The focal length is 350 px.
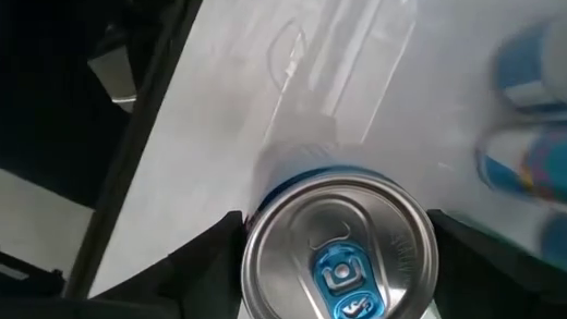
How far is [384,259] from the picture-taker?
0.09 metres

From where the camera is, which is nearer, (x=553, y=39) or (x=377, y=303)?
(x=377, y=303)

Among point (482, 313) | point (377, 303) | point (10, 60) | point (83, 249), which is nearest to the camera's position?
point (482, 313)

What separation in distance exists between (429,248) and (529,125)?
0.601ft

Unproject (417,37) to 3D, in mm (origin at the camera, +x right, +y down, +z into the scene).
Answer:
(98, -90, 255)

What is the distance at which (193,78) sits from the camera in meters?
0.27

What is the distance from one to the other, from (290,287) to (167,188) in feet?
0.69

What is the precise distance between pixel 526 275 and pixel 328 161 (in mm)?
206

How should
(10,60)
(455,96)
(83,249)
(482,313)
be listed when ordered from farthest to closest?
(10,60)
(83,249)
(455,96)
(482,313)

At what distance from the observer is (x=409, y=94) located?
25.8 centimetres

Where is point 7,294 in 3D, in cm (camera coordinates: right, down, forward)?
(-32.5, 15.9, 42.7)

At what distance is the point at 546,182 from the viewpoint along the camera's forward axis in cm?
17.7

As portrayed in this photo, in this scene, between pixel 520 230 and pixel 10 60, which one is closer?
pixel 520 230

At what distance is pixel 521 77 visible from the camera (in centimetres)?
21.1

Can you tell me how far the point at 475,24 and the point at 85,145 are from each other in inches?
18.08

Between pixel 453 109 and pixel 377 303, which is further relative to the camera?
pixel 453 109

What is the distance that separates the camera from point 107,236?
288 millimetres

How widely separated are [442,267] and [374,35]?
0.684ft

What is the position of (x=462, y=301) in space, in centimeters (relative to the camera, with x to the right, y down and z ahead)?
(4.1, 3.3, 7.9)

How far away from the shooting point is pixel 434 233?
9.1cm

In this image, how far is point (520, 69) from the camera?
212 millimetres

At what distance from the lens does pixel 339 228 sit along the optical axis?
0.303 feet

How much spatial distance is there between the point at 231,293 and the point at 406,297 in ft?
0.15
